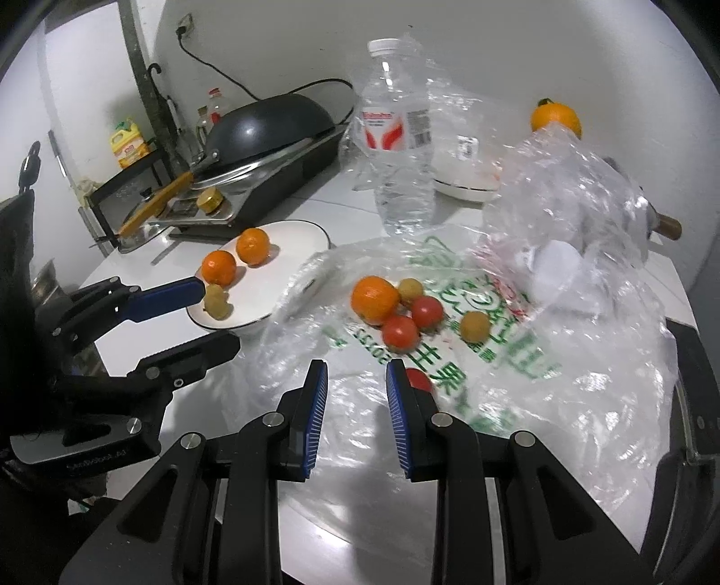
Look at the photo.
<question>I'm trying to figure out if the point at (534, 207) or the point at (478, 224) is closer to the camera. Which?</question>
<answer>The point at (534, 207).</answer>
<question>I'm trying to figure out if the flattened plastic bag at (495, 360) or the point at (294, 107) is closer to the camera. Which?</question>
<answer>The flattened plastic bag at (495, 360).</answer>
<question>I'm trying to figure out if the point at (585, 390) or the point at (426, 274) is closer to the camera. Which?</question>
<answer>The point at (585, 390).</answer>
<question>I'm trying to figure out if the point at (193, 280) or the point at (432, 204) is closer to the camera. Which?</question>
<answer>The point at (193, 280).</answer>
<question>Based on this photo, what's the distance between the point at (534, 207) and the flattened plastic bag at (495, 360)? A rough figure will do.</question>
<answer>5 in.</answer>
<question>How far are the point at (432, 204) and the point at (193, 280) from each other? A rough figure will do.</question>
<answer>10 in.</answer>
